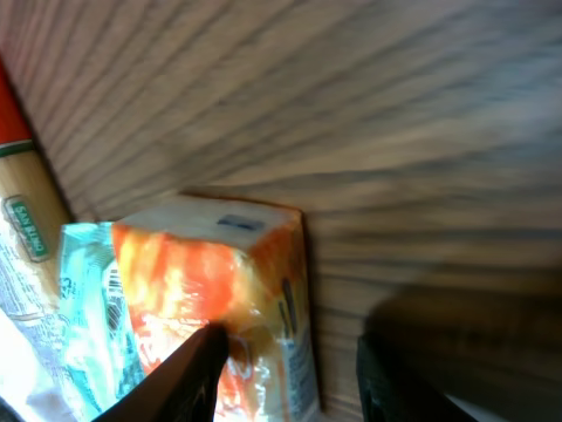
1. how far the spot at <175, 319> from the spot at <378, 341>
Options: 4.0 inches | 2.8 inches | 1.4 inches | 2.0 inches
2.0 inches
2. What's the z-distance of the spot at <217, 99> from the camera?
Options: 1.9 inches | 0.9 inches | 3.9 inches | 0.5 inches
3.9 inches
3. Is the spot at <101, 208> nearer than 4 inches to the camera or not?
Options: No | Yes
No
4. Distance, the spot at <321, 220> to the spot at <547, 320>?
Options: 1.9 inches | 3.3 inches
1.9 inches
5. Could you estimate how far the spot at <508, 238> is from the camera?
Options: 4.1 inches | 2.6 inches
2.6 inches
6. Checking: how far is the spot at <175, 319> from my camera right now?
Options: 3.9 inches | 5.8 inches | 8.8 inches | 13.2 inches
3.9 inches
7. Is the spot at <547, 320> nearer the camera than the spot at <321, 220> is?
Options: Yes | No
Yes
